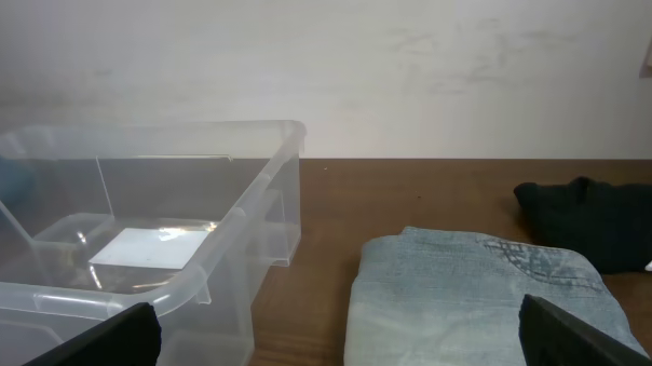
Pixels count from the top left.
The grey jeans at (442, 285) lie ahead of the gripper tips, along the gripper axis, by 14.6 centimetres.
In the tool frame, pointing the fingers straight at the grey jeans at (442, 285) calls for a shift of 9.0 centimetres right and 10.7 centimetres down.
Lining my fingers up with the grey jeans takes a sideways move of 9.0 centimetres right.
